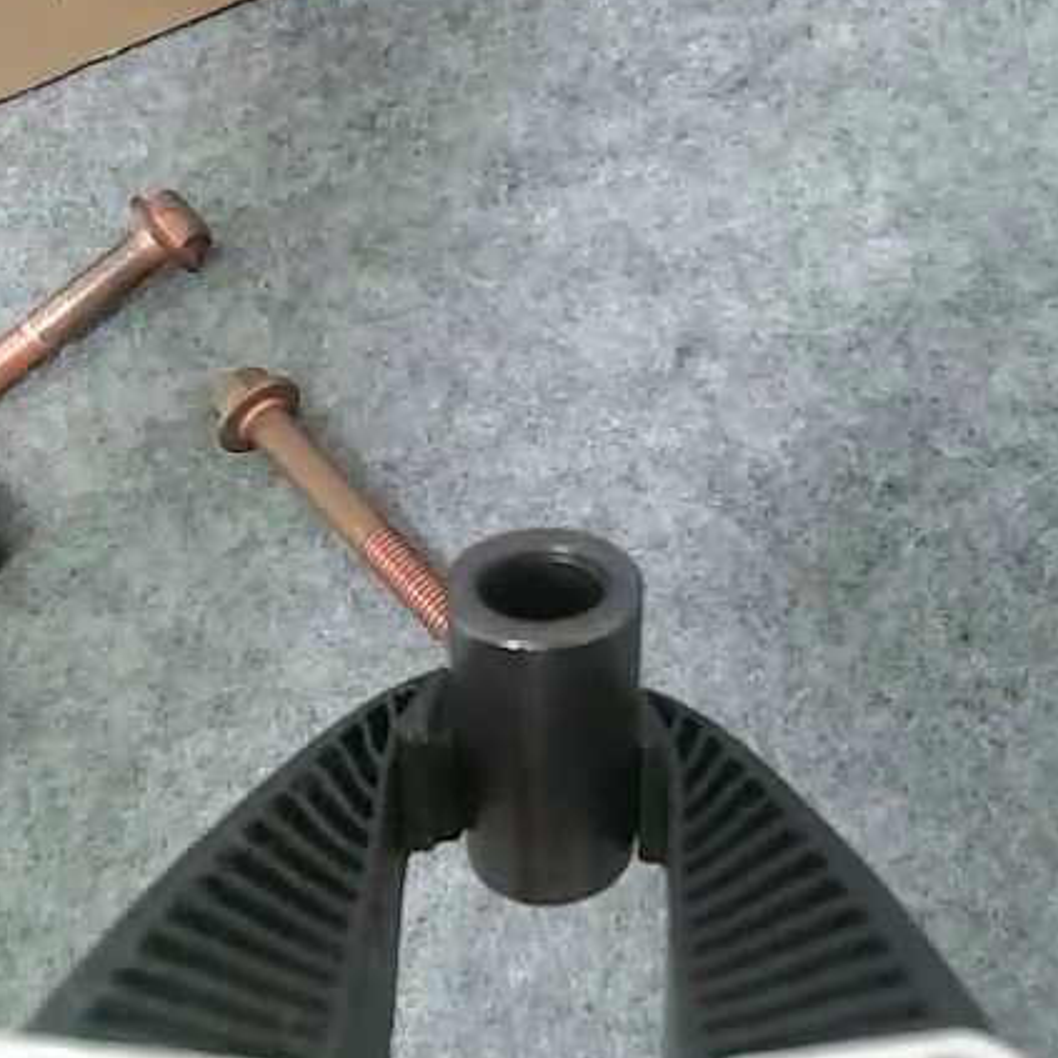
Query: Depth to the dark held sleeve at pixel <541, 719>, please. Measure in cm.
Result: about 11.0 centimeters
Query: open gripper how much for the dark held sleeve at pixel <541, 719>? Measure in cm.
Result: about 2.0 centimeters
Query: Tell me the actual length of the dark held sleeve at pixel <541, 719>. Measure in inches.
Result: about 1.6 inches
